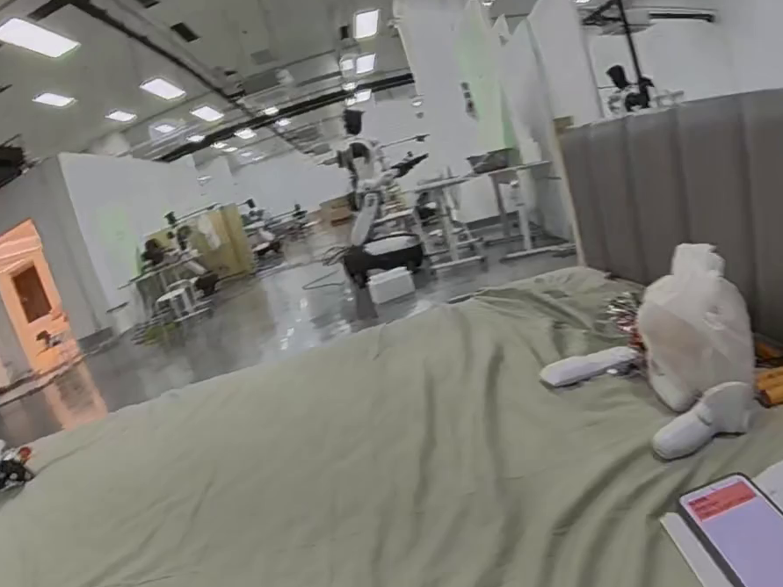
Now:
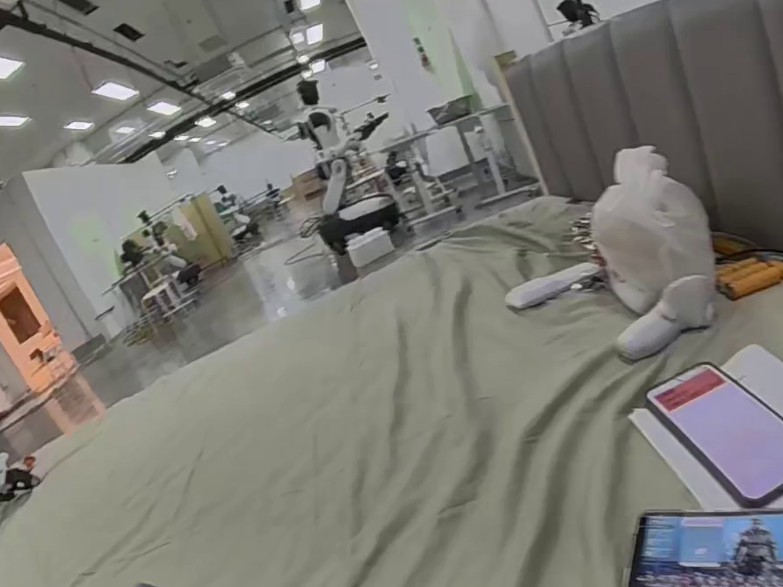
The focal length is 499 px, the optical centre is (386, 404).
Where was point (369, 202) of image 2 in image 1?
[396, 239]
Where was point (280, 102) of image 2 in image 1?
[320, 125]
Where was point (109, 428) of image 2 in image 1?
[112, 434]
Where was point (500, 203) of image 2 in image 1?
[526, 260]
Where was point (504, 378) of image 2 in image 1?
[536, 459]
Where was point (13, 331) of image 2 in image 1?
[24, 309]
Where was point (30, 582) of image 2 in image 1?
[15, 586]
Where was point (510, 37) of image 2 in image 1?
[560, 97]
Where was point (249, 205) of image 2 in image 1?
[275, 222]
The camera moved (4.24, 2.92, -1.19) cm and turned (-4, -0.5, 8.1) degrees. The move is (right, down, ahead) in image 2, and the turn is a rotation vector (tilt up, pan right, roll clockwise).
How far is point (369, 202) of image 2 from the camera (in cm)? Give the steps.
Match in image 1: (396, 239)
Lens distortion: too large to triangulate
Estimated depth ≈ 404.2 cm
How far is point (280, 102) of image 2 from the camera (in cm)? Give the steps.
Match in image 1: (320, 125)
Lens distortion: too large to triangulate
Estimated depth ≈ 627.5 cm
